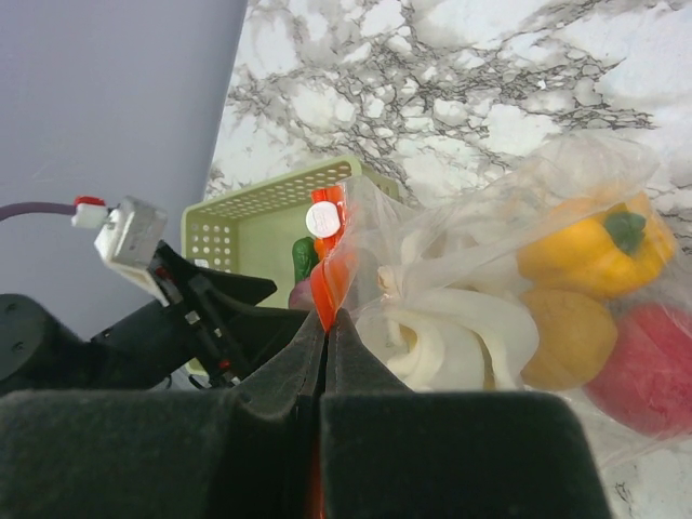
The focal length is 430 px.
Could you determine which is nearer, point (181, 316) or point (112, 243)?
point (112, 243)

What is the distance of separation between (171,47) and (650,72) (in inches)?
23.33

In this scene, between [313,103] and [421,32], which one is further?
[313,103]

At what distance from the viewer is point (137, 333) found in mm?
298

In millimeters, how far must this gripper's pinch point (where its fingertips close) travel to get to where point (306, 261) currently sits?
324

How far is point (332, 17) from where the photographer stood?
503 mm

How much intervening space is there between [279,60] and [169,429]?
0.605 metres

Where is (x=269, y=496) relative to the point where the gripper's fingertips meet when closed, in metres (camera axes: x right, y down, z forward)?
(-0.004, 0.010, -0.096)

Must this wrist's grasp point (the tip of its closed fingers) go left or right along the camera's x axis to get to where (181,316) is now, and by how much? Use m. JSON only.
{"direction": "left", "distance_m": 0.113}

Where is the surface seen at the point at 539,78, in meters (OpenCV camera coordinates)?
(0.157, -0.152, 0.348)

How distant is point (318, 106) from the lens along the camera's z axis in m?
0.512

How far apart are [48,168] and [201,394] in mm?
661

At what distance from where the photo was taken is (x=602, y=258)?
252 mm

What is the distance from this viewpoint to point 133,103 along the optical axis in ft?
1.968

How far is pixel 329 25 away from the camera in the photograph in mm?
505

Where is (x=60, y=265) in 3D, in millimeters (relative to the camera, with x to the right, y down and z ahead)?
(-417, 5, 606)

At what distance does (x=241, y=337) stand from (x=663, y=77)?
352 mm

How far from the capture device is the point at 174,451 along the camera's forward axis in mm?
31

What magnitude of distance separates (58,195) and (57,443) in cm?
66.7

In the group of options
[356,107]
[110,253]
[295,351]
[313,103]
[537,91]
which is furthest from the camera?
[313,103]

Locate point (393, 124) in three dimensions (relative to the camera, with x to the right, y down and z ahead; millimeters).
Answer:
(46, -142, 440)

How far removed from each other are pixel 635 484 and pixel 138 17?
2.440ft

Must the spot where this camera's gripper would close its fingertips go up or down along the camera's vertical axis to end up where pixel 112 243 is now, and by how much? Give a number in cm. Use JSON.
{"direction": "up", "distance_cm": 3.1}

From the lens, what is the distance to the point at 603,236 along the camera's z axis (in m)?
0.254

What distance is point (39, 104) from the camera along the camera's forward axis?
1.726ft

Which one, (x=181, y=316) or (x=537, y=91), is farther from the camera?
(x=537, y=91)

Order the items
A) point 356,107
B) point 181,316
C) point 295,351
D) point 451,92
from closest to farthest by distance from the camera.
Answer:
point 295,351 < point 181,316 < point 451,92 < point 356,107
